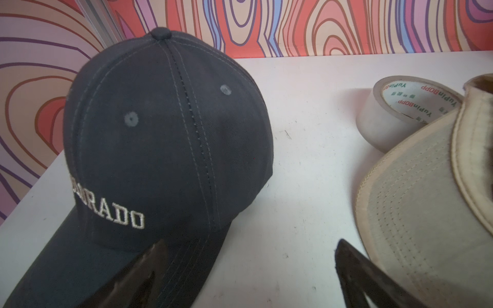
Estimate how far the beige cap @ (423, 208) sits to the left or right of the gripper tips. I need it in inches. About 5.7 inches right, I think.
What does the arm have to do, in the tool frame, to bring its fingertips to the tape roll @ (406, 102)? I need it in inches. Go 8.6 inches right, 1.5 inches up and 7.0 inches forward.
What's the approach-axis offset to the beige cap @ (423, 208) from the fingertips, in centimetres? About 4.5 centimetres, forward only.
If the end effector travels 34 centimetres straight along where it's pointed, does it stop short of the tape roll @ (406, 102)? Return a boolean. False
